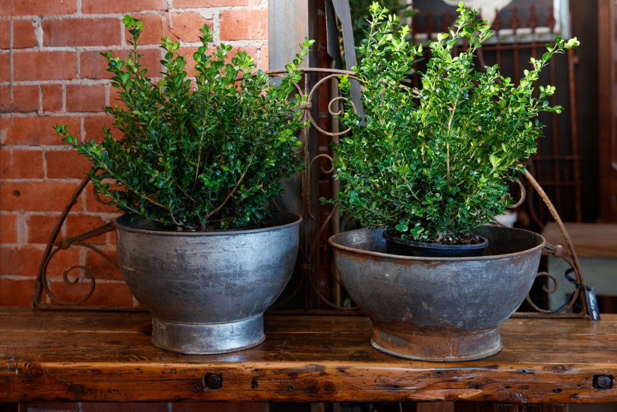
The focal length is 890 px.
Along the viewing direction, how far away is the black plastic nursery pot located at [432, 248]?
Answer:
68.8 inches from the camera.
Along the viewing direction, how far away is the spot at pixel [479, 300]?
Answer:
66.9 inches from the camera.
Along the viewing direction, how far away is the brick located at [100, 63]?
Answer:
86.8 inches from the camera.
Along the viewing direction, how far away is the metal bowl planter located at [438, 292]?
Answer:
66.5 inches from the camera.
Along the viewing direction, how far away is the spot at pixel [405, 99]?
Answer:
70.2 inches from the camera.
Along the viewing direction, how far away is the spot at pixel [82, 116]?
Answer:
87.4 inches from the camera.
